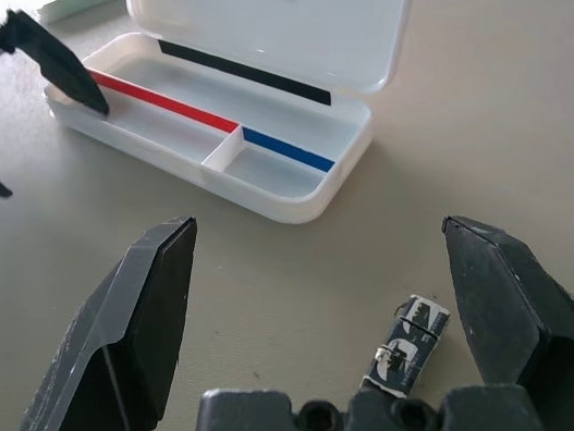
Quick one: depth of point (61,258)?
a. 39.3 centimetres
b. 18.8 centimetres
b
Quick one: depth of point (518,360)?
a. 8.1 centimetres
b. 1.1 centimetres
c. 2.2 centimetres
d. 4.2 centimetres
a
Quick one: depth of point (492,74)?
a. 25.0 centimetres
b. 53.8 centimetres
a
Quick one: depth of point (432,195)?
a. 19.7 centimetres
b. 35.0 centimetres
a
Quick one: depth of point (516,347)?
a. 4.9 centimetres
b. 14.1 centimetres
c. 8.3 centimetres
c
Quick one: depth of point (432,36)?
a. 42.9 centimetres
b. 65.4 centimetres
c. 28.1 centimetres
c
